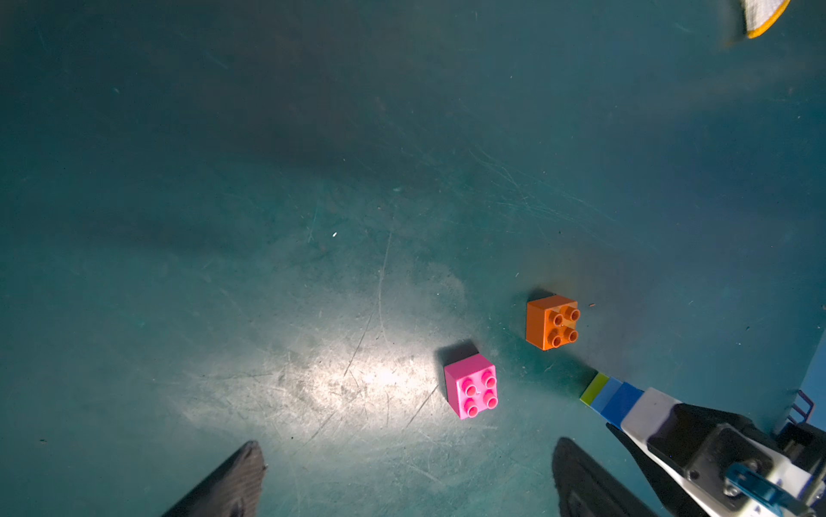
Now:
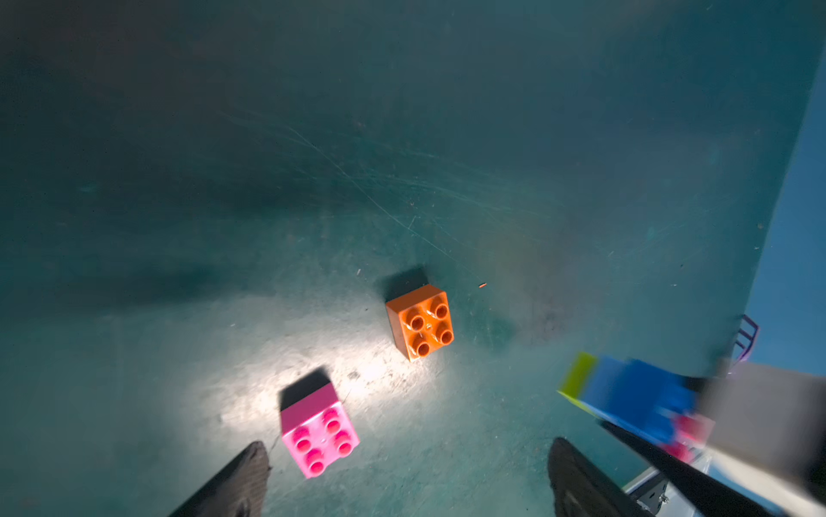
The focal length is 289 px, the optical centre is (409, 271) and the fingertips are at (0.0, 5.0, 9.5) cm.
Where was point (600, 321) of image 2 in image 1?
[669, 360]
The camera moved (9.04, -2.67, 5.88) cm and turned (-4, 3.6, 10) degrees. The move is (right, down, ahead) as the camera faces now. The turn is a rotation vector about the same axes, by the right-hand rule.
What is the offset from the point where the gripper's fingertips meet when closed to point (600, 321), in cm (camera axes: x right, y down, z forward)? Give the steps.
Same point in image 1: (669, 360)
Lens distortion: small
Without the rotation = (669, 360) rotated by (4, -3.6, -10) degrees = (644, 293)
Disparity in x = 644 − 600 = 44 px
Pixels from centre = 644 − 409 = 235 px
Depth = (focal length × move right − pixels from centre × move ahead) ÷ disparity = (289 × 9.04 − 235 × 5.88) ÷ 44 = (2612.56 − 1381.8) ÷ 44 = 1230.76 ÷ 44 = 28.0 cm
Right of the camera ≈ 18.6 cm
Down from the camera ≈ 4.5 cm
From the fingertips = (right, down, depth) − fingertips = (18.6, 4.5, 28.0) − (0.0, 5.0, 9.5) = (18.6, -0.5, 18.5) cm
Would closing now pinch that exact spot? no
